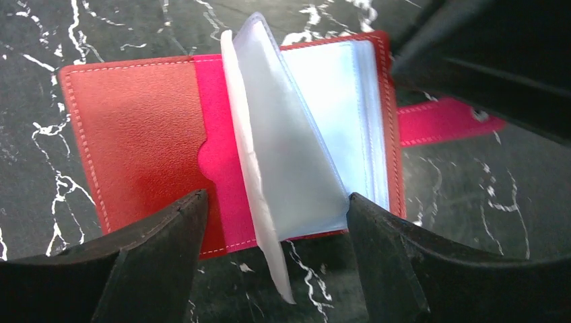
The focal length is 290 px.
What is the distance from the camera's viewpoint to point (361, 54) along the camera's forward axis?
5.93 inches

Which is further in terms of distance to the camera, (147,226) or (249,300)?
(249,300)

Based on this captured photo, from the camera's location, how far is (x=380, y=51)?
0.15 meters

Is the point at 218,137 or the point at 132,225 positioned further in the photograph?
the point at 218,137

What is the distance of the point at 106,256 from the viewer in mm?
68

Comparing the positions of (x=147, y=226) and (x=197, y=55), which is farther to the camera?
(x=197, y=55)

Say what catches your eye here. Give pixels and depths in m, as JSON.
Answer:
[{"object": "dark-red card holder", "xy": [141, 134], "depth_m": 0.145}]

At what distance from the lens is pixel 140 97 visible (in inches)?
5.64

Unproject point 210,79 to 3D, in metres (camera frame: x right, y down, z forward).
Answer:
(-0.035, -0.043, 0.147)

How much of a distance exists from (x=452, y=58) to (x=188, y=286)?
0.14m

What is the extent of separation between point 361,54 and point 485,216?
115mm

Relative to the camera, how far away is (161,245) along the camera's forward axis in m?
0.10

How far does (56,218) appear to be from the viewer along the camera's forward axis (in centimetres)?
16.5

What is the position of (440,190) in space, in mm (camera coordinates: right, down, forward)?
(90, 15, 162)

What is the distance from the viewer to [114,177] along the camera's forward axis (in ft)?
0.48

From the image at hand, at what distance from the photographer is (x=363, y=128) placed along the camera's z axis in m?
0.15

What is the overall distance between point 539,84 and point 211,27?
143 millimetres

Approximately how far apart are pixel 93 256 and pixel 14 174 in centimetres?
14.5
